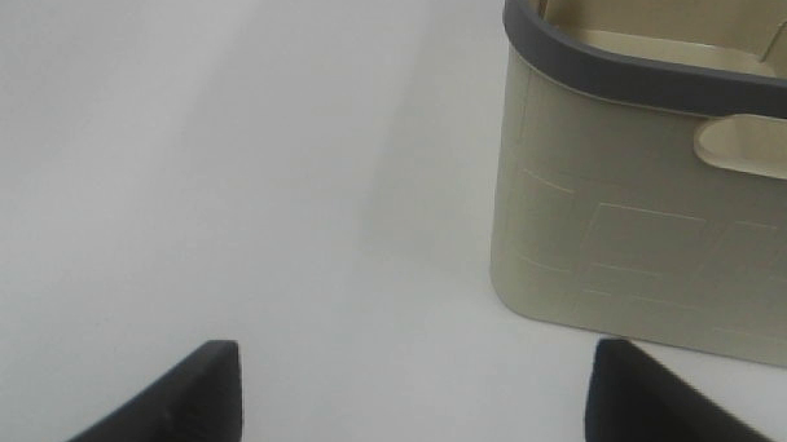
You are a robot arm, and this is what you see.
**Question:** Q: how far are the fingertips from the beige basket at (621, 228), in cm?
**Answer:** 21.0 cm

